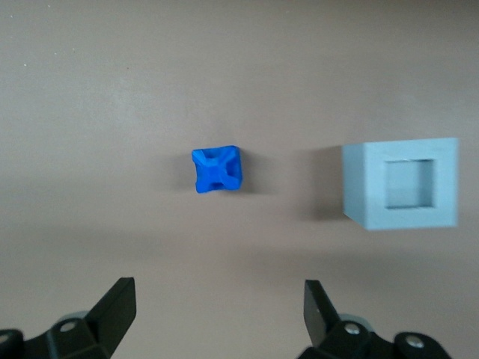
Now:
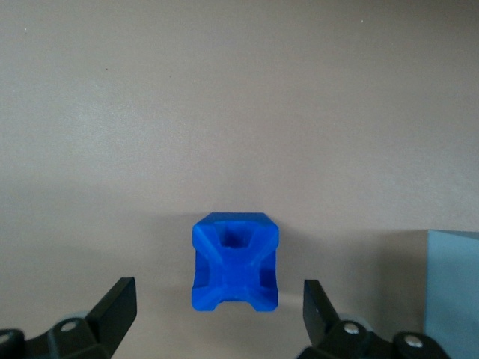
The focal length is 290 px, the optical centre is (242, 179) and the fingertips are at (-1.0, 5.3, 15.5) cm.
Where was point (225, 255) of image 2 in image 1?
[208, 162]
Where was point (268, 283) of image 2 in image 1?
[231, 174]
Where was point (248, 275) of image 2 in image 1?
[221, 170]
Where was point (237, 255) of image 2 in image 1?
[214, 161]
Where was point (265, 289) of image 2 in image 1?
[230, 176]
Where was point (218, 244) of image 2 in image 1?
[204, 158]
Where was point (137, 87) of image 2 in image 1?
[149, 77]
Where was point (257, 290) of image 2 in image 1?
[226, 177]
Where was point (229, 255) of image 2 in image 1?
[210, 161]
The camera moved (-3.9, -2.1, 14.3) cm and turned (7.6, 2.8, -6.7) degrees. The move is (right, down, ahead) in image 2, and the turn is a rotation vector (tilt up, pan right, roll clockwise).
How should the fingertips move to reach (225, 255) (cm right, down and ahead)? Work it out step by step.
In image 1: (208, 162)
Lens distortion: small
Corrected for the turn = (208, 162) rotated by (-7.6, -2.8, 6.7) degrees = (194, 196)
Disparity in y = 196 - 255 = -59 px
Pixels from centre = 196 - 179 = 17 px
Depth = (focal length * move down - pixels from centre * move ahead) / disparity = (290 * (-2.1) - 17 * 14.3) / (-59) = (-609 - 243.1) / (-59) = -852.1 / (-59) = 14.4 cm
Right of the camera = (x - centre x) * depth / focal length = (225 - 242) * 14.4 / 290 = -0.8 cm
Down from the camera = (y - centre y) * depth / focal length = (255 - 179) * 14.4 / 290 = 3.8 cm
From the fingertips = (right, down, depth) - fingertips = (-0.8, 3.8, 14.4) - (-1.0, 5.3, 15.5) = (0.2, -1.5, -1.1) cm
If I closed now, would that point be between the fingertips? maybe
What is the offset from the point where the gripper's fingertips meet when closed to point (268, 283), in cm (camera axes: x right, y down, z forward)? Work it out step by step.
In image 1: (231, 174)
Lens distortion: small
Corrected for the turn = (231, 174) rotated by (-7.6, -2.8, 6.7) degrees = (215, 210)
Disparity in y = 210 - 283 = -73 px
Pixels from centre = 210 - 179 = 31 px
Depth = (focal length * move down - pixels from centre * move ahead) / disparity = (290 * (-2.1) - 31 * 14.3) / (-73) = (-609 - 443.3) / (-73) = -1052.3 / (-73) = 14.4 cm
Right of the camera = (x - centre x) * depth / focal length = (268 - 242) * 14.4 / 290 = 1.3 cm
Down from the camera = (y - centre y) * depth / focal length = (283 - 179) * 14.4 / 290 = 5.2 cm
From the fingertips = (right, down, depth) - fingertips = (1.3, 5.2, 14.4) - (-1.0, 5.3, 15.5) = (2.3, -0.1, -1.1) cm
If I closed now, would that point be between the fingertips? maybe
